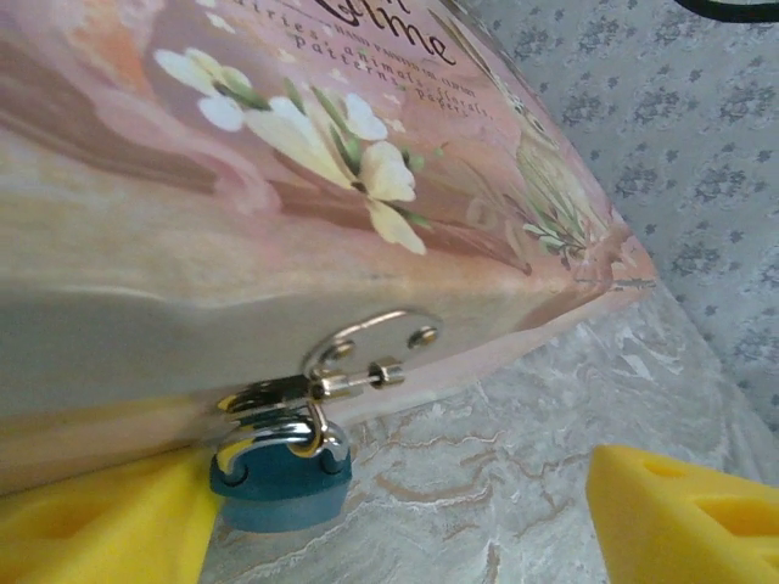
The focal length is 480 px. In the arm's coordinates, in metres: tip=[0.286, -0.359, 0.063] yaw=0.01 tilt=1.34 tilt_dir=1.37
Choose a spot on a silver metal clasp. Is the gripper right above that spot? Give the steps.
Silver metal clasp: pixel (353, 359)
Where the gripper would land: (272, 532)
Offset right in the image ≈ -0.021 m, ignoring height (the point only appears right of the landing spot because of the viewpoint)
Offset up in the image ≈ 0.008 m
Image right, in the arm's axes = (cos(yaw), sin(yaw)) = (cos(0.01), sin(0.01)) = (1.000, 0.010)
Image up, in the arm's axes = (-sin(yaw), cos(yaw)) = (-0.010, 1.000)
Move = offset right × image right + offset up × image up = -0.021 × (1.000, 0.010) + 0.008 × (-0.010, 1.000) = (-0.021, 0.008) m
New position = tip + move = (0.286, -0.359) + (-0.021, 0.008) = (0.265, -0.351) m
Distance to move = √((-0.021)² + 0.008²) = 0.022 m
Lined up (within 0.02 m)? 0.022 ≥ 0.02, so no
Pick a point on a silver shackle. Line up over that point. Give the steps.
Silver shackle: pixel (275, 433)
Where the gripper would land: (272, 532)
Offset right in the image ≈ -0.027 m
Offset up in the image ≈ -0.004 m
Image right, in the arm's axes = (cos(yaw), sin(yaw)) = (cos(0.01), sin(0.01)) = (1.000, 0.010)
Image up, in the arm's axes = (-sin(yaw), cos(yaw)) = (-0.010, 1.000)
Move = offset right × image right + offset up × image up = -0.027 × (1.000, 0.010) + (-0.004) × (-0.010, 1.000) = (-0.027, -0.004) m
New position = tip + move = (0.286, -0.359) + (-0.027, -0.004) = (0.259, -0.363) m
Distance to move = √((-0.027)² + (-0.004)²) = 0.027 m
Lined up already (within 0.02 m)? 0.027 ≥ 0.02, so no
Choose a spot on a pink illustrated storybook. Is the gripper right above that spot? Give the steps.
Pink illustrated storybook: pixel (244, 231)
Where the gripper would land: (272, 532)
Offset right in the image ≈ -0.051 m
Offset up in the image ≈ 0.003 m
Image right, in the arm's axes = (cos(yaw), sin(yaw)) = (cos(0.01), sin(0.01)) = (1.000, 0.010)
Image up, in the arm's axes = (-sin(yaw), cos(yaw)) = (-0.010, 1.000)
Move = offset right × image right + offset up × image up = -0.051 × (1.000, 0.010) + 0.003 × (-0.010, 1.000) = (-0.051, 0.002) m
New position = tip + move = (0.286, -0.359) + (-0.051, 0.002) = (0.235, -0.357) m
Distance to move = √((-0.051)² + 0.002²) = 0.051 m
Lined up (within 0.02 m)? 0.051 ≥ 0.02, so no
